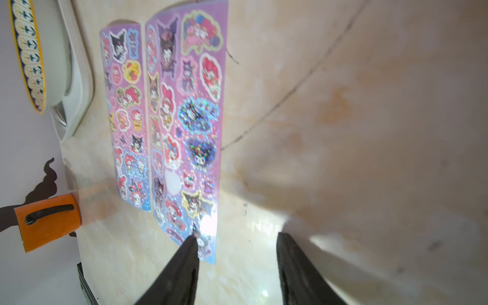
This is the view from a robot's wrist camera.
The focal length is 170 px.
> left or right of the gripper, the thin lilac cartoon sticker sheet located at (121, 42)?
Left
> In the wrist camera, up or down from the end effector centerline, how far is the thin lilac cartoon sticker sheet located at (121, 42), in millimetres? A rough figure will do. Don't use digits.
Up by ninety-seven millimetres
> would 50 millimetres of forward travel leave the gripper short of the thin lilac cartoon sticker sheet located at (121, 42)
Yep
